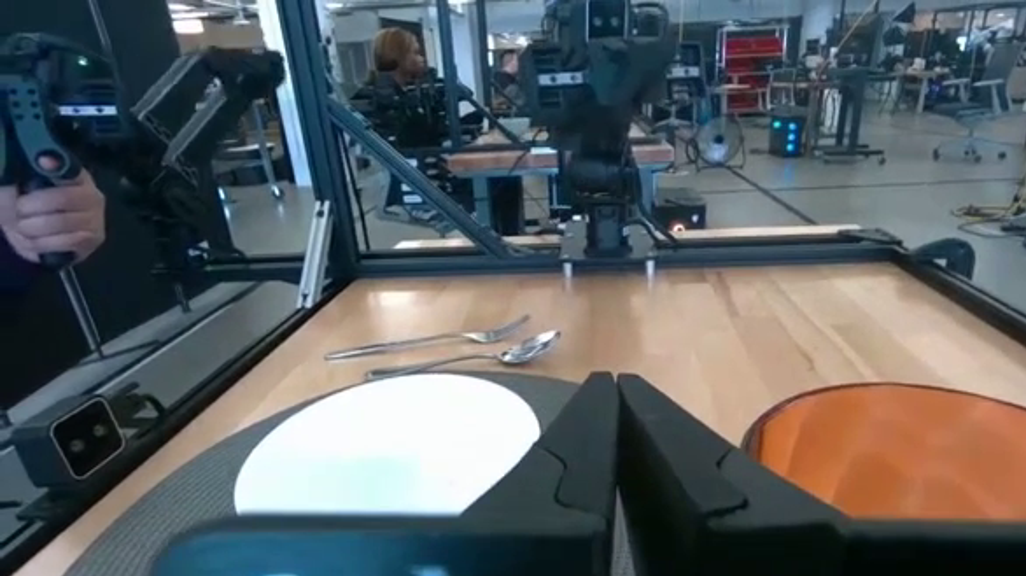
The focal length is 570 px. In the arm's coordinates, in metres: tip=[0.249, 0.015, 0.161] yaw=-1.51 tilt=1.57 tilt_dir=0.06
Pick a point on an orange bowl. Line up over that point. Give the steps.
Orange bowl: pixel (927, 445)
Going straight down, the gripper lands: below the picture
Offset right in the picture ≈ 0.095 m
Offset up in the picture ≈ 0.043 m
Picture right, in the arm's axes = (cos(yaw), sin(yaw)) = (cos(-1.51), sin(-1.51)) = (0.061, -0.998)
Picture up, in the arm's axes = (-sin(yaw), cos(yaw)) = (0.998, 0.061)
Move = offset right × picture right + offset up × picture up = 0.095 × (0.061, -0.998) + 0.043 × (0.998, 0.061) = (0.049, -0.092) m
Goal = tip + move = (0.249, 0.015) + (0.049, -0.092) = (0.298, -0.077) m
Distance to move = √(0.049² + (-0.092)²) = 0.104 m
Lined up already (within 0.02 m)? 0.104 ≥ 0.02, so no
